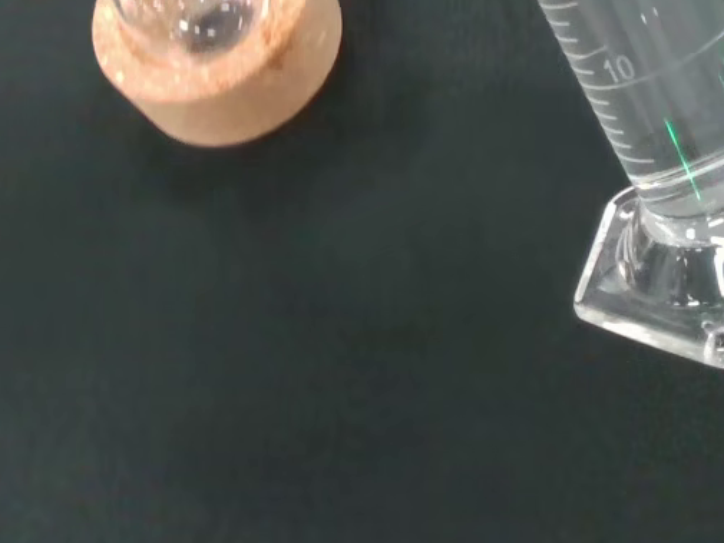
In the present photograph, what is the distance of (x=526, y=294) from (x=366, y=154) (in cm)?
7.1

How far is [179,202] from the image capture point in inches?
11.65

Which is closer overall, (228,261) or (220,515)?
(220,515)

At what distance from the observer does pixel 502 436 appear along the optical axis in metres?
0.238

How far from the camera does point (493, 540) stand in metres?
0.230

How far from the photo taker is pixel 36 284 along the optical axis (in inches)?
11.86

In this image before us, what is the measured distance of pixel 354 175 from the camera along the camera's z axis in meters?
0.280

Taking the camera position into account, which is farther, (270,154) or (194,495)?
(270,154)

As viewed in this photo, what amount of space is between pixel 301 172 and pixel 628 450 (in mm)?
132

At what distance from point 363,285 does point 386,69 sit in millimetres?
76

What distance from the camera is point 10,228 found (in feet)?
1.027

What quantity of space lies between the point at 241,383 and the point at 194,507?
3.8 cm

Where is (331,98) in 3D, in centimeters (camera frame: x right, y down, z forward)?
(-1.0, -5.8, 29.2)

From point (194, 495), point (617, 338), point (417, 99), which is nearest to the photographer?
point (617, 338)

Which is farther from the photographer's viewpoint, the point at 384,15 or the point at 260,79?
the point at 384,15

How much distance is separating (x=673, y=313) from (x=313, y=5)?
0.150 meters

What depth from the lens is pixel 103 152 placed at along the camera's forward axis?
0.313m

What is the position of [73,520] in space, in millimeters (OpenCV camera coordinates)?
(-87, 75, 267)

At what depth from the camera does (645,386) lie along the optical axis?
23.2 cm

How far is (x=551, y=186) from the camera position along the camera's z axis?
258 mm

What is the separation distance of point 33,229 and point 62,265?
0.067ft

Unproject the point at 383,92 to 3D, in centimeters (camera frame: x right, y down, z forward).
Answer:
(0.7, -5.9, 28.7)

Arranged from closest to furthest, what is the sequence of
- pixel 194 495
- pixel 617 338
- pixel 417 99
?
pixel 617 338 < pixel 194 495 < pixel 417 99
